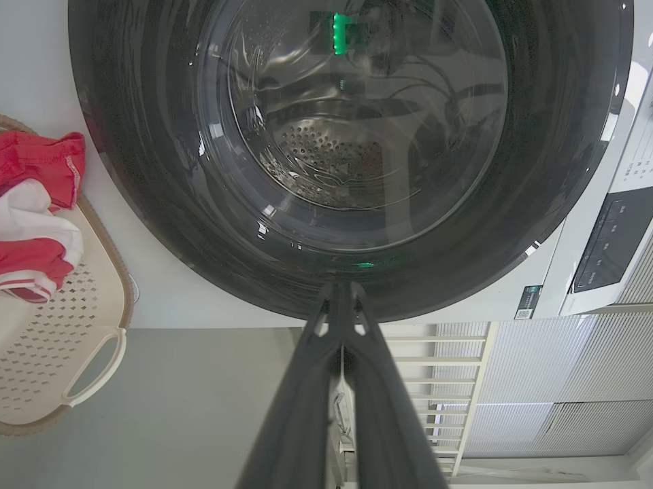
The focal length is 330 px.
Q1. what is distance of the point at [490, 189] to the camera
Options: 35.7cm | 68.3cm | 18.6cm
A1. 35.7cm

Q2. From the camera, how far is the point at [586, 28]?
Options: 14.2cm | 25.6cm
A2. 25.6cm

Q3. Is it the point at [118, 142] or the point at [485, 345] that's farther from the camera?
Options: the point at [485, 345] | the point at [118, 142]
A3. the point at [485, 345]

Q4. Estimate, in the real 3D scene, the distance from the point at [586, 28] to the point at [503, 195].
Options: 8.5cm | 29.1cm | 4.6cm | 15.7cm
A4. 15.7cm

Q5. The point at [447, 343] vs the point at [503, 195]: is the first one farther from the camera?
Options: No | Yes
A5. Yes

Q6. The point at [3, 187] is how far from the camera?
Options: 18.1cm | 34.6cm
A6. 34.6cm

